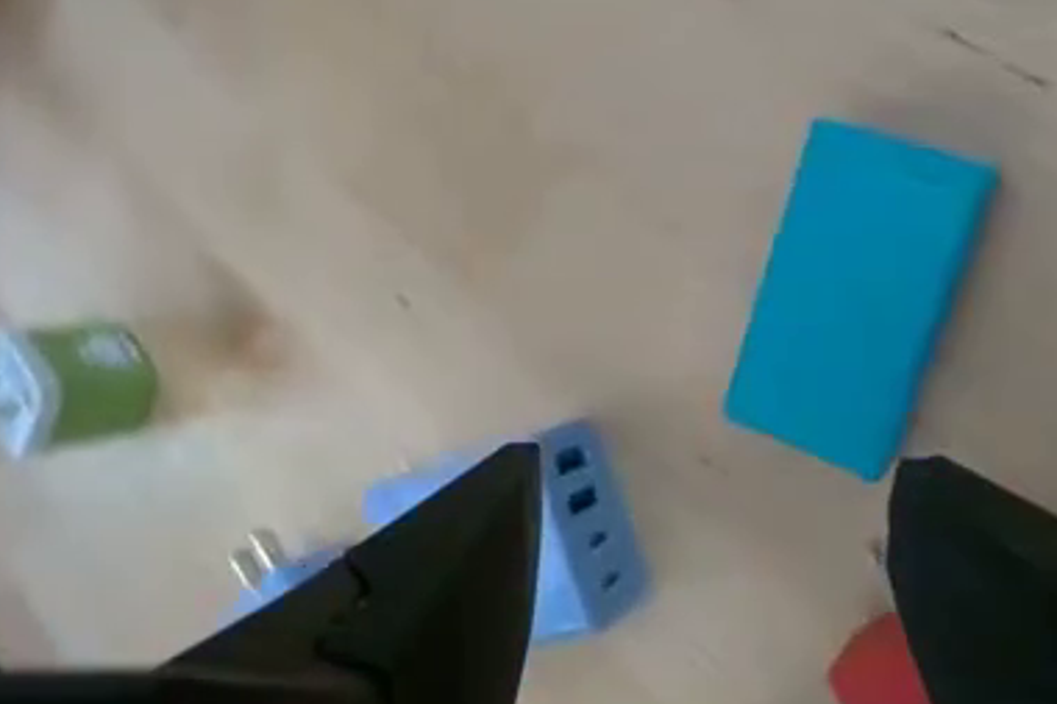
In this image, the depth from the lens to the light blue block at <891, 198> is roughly 16.0 centimeters.
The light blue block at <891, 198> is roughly 3.3 centimeters across.
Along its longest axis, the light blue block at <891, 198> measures 5.9 centimeters.
